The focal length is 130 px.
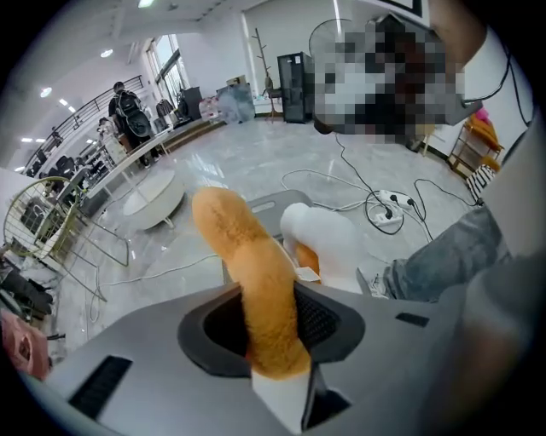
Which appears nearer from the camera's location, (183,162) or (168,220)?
(168,220)

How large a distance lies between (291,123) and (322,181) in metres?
1.698

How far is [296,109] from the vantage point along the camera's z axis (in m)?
1.547

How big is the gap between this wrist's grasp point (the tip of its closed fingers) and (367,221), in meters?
0.629

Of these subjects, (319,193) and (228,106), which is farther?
(228,106)

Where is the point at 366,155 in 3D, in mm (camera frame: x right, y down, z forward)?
(854, -556, 903)

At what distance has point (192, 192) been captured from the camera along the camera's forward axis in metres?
0.872

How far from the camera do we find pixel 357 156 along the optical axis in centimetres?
90.3

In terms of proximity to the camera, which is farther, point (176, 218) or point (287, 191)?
point (176, 218)

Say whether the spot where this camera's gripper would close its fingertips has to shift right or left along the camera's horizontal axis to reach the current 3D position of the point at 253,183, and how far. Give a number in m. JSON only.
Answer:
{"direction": "left", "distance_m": 0.108}

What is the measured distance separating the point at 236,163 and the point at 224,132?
4.705 feet

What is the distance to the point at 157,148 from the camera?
182.0 centimetres

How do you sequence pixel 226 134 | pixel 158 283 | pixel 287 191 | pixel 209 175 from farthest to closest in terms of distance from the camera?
pixel 226 134 → pixel 209 175 → pixel 158 283 → pixel 287 191

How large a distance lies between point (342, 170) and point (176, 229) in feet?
3.753

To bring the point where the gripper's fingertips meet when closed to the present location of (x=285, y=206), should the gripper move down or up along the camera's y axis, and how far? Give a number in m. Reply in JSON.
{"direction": "up", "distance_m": 0.093}

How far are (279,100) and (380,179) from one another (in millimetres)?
2236

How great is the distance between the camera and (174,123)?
236.2 cm

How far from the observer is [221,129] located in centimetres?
219.6

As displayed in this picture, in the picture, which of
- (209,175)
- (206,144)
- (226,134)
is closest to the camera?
(209,175)

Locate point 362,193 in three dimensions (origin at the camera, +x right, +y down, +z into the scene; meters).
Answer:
(0.538, -0.144, 0.642)

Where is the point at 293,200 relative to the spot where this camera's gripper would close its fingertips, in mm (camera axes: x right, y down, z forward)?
(67, -110, 287)

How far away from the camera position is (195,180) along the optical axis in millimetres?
972

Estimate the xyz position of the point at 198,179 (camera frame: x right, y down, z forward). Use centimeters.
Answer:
(-59.7, -33.3, 98.2)

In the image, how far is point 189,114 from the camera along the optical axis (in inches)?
91.86

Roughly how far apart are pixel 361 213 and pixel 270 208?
48.6 centimetres

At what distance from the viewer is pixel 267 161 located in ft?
3.288

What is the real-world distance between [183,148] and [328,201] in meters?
2.384
